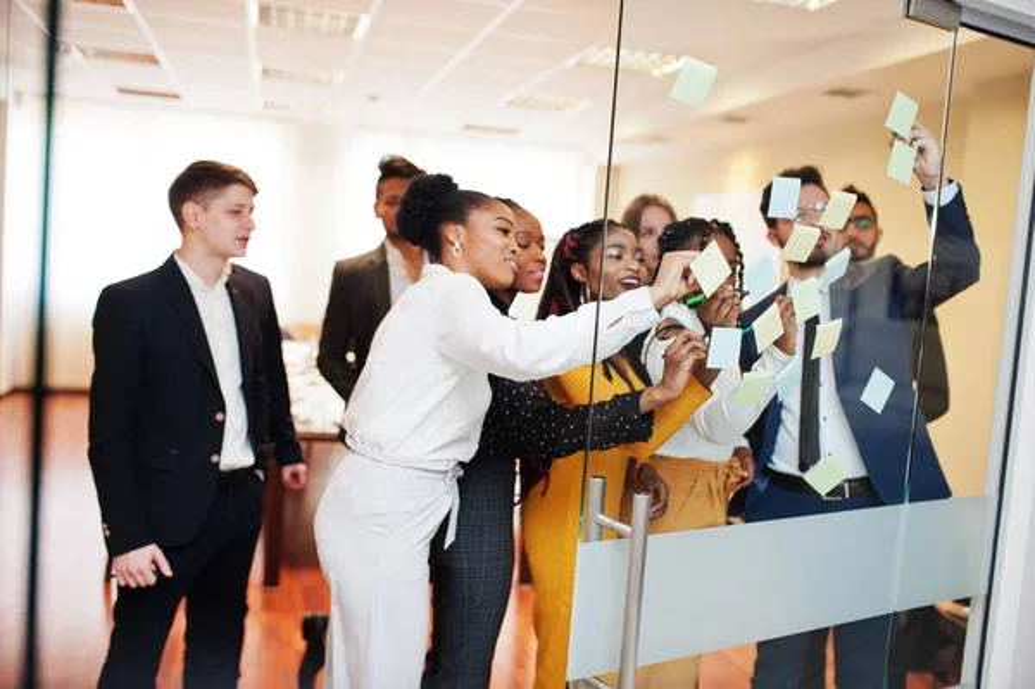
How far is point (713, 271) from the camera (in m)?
1.77
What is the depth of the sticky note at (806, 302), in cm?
197.4
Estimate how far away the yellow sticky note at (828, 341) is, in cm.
204.5
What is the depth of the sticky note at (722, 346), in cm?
181.5
